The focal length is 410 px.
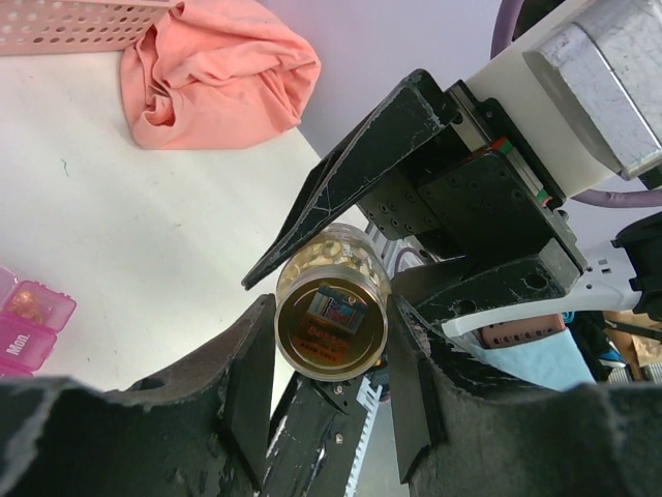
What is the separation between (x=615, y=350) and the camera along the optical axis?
79.6cm

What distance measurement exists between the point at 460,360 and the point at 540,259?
3.12 inches

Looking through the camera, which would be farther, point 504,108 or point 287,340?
point 504,108

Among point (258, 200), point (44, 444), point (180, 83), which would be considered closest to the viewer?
point (44, 444)

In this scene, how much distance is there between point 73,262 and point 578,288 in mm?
466

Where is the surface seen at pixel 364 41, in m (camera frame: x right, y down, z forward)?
(0.042, -0.317, 0.619)

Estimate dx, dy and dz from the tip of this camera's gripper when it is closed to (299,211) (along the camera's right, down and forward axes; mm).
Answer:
(-17, -38, 58)

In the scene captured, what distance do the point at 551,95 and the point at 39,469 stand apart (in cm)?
14.8

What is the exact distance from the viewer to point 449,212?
17.7 cm

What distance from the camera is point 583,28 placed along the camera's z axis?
91 mm

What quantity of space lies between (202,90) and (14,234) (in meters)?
0.270

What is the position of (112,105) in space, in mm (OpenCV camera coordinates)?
(-235, -149, 416)

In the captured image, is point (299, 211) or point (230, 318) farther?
point (230, 318)

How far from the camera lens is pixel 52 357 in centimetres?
29.5

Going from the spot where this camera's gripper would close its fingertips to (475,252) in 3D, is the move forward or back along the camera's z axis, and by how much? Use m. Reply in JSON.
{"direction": "forward", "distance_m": 0.031}

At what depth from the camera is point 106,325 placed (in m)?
0.331

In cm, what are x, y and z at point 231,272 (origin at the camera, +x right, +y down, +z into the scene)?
(-11.8, 2.8, 45.0)

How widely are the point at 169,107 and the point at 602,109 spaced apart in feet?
1.407

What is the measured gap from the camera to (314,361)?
0.458ft

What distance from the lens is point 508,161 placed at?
0.144m

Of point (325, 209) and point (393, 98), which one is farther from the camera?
point (325, 209)

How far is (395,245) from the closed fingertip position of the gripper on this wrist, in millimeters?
557

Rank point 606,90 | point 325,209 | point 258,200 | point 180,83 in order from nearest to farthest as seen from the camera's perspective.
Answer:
1. point 606,90
2. point 325,209
3. point 180,83
4. point 258,200

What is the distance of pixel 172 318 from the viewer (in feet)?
1.237

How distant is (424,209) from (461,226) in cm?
2.0

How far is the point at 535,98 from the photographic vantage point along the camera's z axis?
13.5cm

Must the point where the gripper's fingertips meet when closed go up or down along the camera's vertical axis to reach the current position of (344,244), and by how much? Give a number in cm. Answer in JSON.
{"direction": "up", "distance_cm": 2.0}
